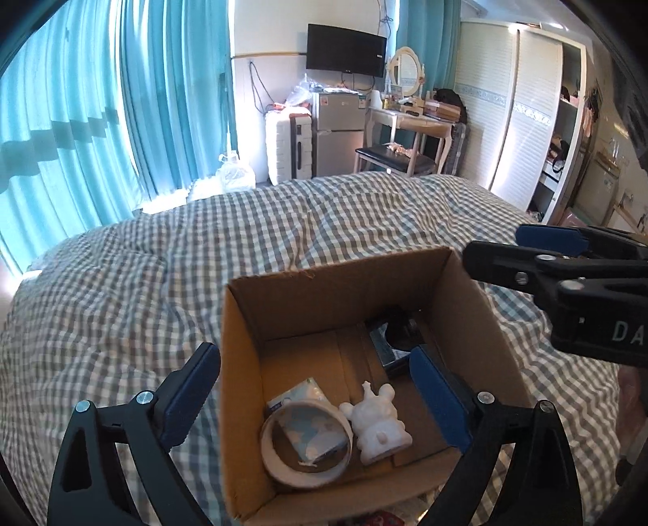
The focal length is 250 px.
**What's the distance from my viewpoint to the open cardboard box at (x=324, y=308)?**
Roughly 0.252 meters.

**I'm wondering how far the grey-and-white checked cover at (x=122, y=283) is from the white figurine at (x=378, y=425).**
Estimated: 0.401 meters.

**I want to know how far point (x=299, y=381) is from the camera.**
It's 0.247 meters away.

